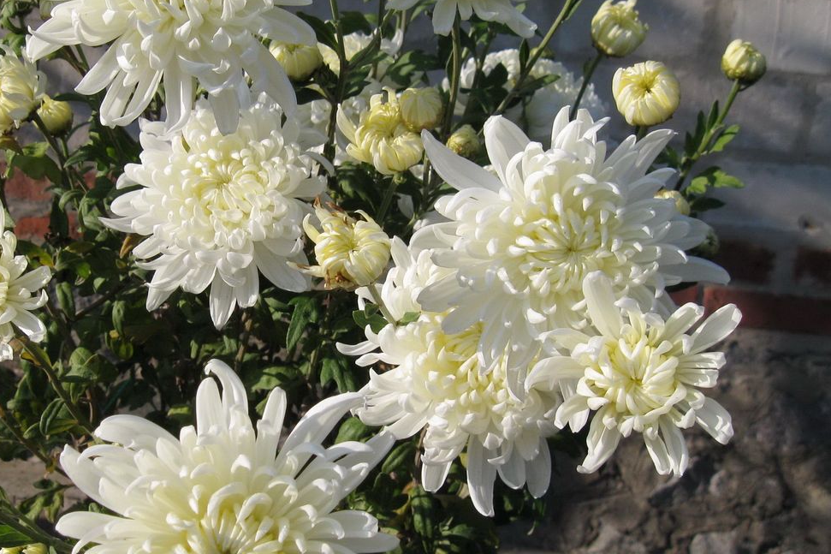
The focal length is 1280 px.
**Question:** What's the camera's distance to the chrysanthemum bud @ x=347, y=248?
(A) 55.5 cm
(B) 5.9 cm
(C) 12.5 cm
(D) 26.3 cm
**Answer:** A

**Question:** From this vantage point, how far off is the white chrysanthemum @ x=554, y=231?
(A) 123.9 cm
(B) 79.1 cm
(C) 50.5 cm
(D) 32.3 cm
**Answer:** C

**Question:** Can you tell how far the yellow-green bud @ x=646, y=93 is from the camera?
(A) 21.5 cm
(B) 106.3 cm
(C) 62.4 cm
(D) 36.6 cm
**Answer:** C

